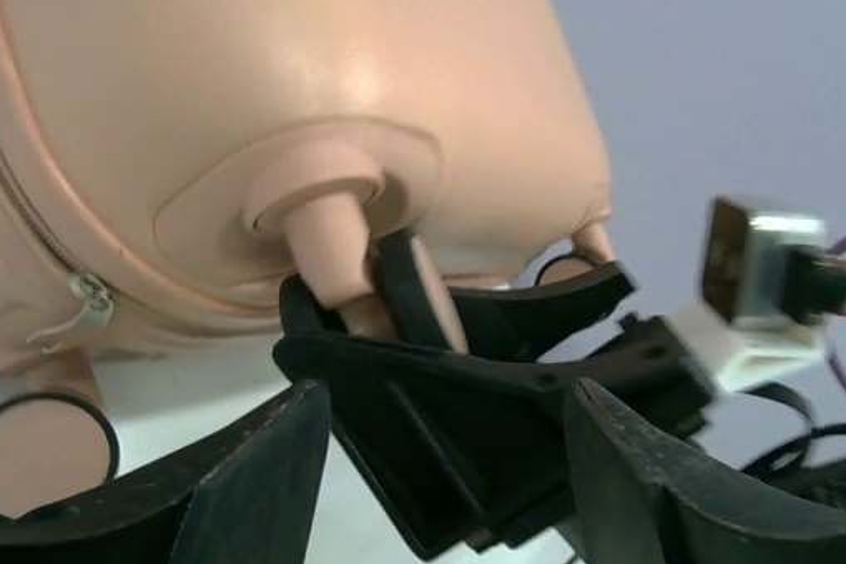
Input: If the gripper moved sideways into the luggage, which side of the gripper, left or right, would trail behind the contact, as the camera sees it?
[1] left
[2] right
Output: 2
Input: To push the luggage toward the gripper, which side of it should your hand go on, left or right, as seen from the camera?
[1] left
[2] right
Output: 1
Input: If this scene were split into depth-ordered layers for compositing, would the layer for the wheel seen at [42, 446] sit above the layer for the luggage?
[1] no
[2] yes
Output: 1
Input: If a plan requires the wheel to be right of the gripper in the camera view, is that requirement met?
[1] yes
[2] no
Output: 2
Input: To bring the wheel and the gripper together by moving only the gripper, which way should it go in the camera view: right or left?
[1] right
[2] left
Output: 2
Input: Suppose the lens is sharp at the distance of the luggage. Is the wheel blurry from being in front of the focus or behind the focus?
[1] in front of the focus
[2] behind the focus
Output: 2
